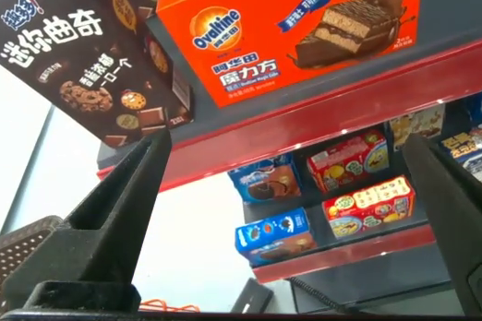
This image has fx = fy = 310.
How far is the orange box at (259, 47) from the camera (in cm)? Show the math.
Actual size: about 16.0 cm
Edge pixels: (179, 47), (405, 47)
Size in pixels = 405 - 179 = 226 px
Depth = focal length * actual size / size in pixels = 310 * 16.0 / 226 = 21.9 cm
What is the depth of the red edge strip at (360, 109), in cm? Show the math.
Actual size: about 3.3 cm
Edge pixels: (353, 83), (366, 126)
Size in pixels = sqrt((366 - 353)^2 + (126 - 83)^2) = 45 px
Depth = focal length * actual size / size in pixels = 310 * 3.3 / 45 = 22.7 cm
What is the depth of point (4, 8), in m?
0.16
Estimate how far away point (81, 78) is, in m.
0.20
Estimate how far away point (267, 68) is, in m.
0.22
